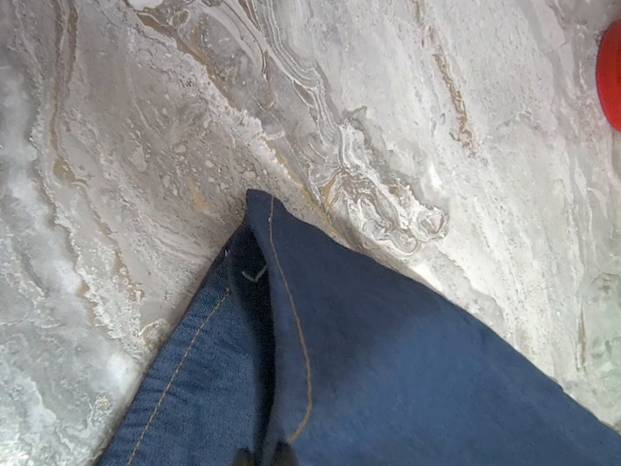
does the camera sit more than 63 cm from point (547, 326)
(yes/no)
no

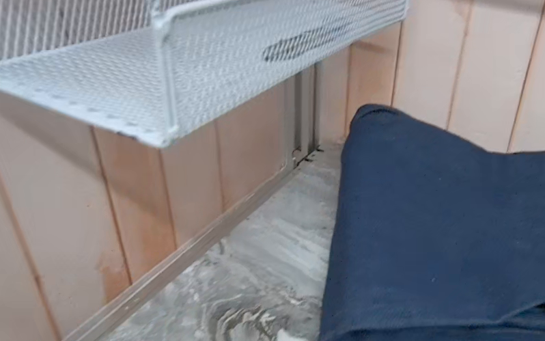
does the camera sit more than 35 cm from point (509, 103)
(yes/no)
yes

